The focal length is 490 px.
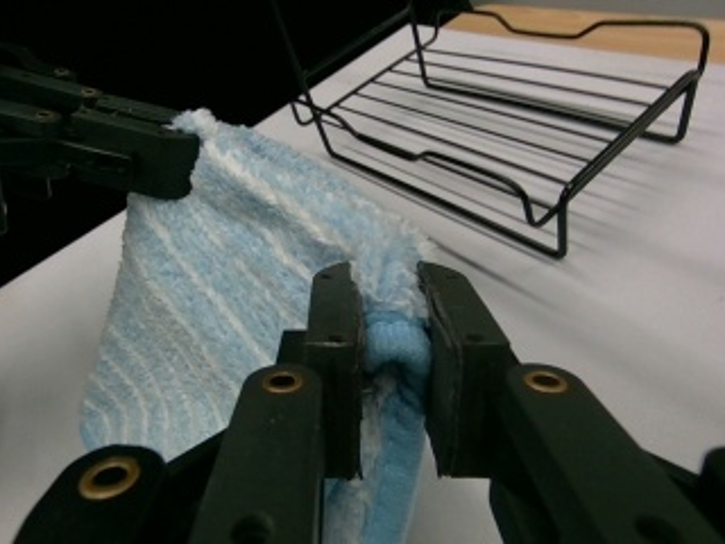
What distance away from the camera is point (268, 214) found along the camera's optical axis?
0.15 meters

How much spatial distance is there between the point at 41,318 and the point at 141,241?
22.1cm

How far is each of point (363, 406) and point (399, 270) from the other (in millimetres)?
30

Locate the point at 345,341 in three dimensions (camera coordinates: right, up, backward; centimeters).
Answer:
(-0.3, -1.1, -7.6)

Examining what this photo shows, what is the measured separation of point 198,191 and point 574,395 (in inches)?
5.42

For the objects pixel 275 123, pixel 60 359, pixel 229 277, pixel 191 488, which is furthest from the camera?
pixel 275 123

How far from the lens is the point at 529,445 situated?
0.06 meters

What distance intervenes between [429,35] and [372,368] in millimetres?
458

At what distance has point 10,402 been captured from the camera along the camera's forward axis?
281mm

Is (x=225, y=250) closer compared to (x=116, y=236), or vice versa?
(x=225, y=250)

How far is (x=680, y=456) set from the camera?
17.3cm

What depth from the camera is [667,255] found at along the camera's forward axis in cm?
23.1

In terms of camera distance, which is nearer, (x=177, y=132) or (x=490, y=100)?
(x=177, y=132)

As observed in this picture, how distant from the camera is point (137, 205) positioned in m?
0.17

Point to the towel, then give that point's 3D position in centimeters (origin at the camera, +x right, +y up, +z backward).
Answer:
(205, 307), at (-4.9, -1.1, -15.2)

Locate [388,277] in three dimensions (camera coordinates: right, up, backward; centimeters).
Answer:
(0.5, -0.1, -10.5)

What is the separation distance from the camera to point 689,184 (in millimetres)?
256

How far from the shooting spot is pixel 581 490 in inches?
2.00
